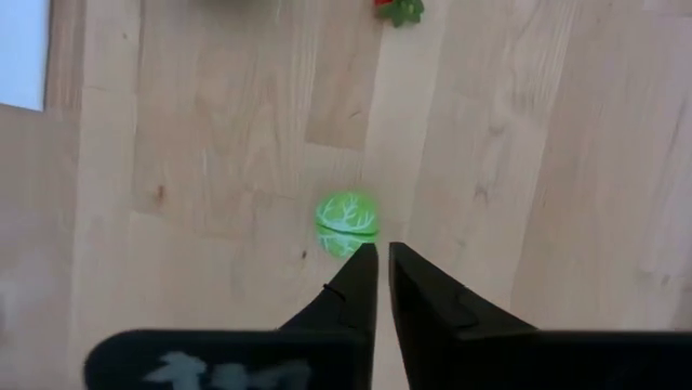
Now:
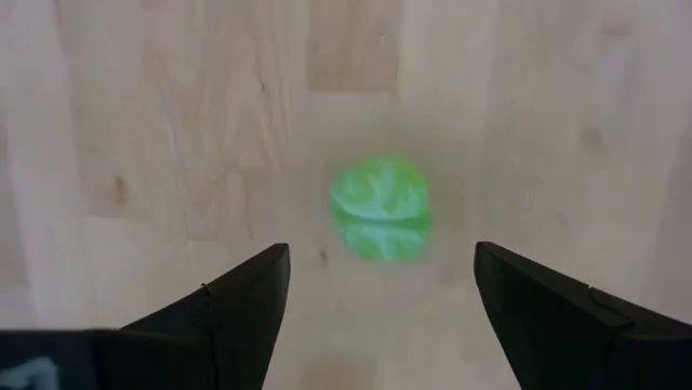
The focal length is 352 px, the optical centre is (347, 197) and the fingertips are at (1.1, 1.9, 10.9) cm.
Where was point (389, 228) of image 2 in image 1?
[351, 237]
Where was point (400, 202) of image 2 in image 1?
[359, 221]
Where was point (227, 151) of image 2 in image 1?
[244, 177]
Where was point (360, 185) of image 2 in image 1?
[335, 208]
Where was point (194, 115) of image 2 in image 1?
[224, 150]
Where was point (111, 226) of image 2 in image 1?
[148, 221]
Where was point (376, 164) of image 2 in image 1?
[347, 194]
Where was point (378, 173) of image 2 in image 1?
[348, 201]
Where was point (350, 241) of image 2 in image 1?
[326, 244]
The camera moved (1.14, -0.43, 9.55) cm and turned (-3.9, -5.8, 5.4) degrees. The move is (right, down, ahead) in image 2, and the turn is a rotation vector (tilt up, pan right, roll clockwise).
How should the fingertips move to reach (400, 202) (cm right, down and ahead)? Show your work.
In image 1: (359, 221)
Lens distortion: small
Without the rotation = (359, 221) rotated by (3.9, 5.8, -5.4) degrees = (396, 194)
Parallax in y = 194 − 202 = -8 px, too small to triangulate
Estimated depth ≈ 15.6 cm
Right of the camera = (x − centre x) × depth ÷ focal length = (400 − 347) × 15.6 ÷ 352 = 2.3 cm
Down from the camera = (y − centre y) × depth ÷ focal length = (202 − 197) × 15.6 ÷ 352 = 0.2 cm
From the fingertips = (right, down, depth) − fingertips = (2.3, 0.2, 15.6) − (1.1, 1.9, 10.9) = (1.2, -1.7, 4.7) cm
Would closing now pinch that exact spot? no
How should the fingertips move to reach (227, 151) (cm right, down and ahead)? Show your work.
In image 1: (244, 177)
Lens distortion: small
Without the rotation = (244, 177) rotated by (3.9, 5.8, -5.4) degrees = (279, 162)
Parallax in x = 279 − 227 = 52 px
Pixels from centre = 279 − 347 = -68 px
Depth = (focal length × move right − pixels from centre × move ahead) ÷ parallax = (352 × 1.14 − (-68) × 9.55) ÷ 52 = (401.28 − (-649.4)) ÷ 52 = 1050.68 ÷ 52 = 20.2 cm
Right of the camera = (x − centre x) × depth ÷ focal length = (227 − 347) × 20.2 ÷ 352 = -6.9 cm
Down from the camera = (y − centre y) × depth ÷ focal length = (151 − 197) × 20.2 ÷ 352 = -2.6 cm
From the fingertips = (right, down, depth) − fingertips = (-6.9, -2.6, 20.2) − (1.1, 1.9, 10.9) = (-8.0, -4.5, 9.3) cm
Would closing now pinch that exact spot? no
